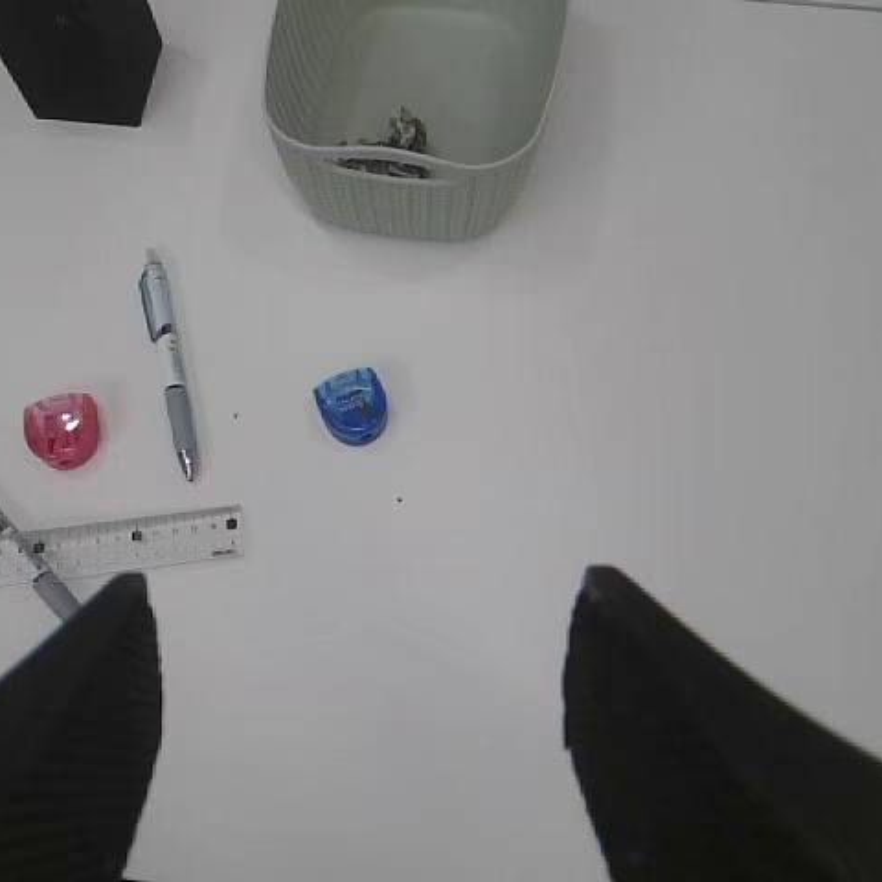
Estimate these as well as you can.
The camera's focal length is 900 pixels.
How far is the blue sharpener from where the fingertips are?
approx. 36.5cm

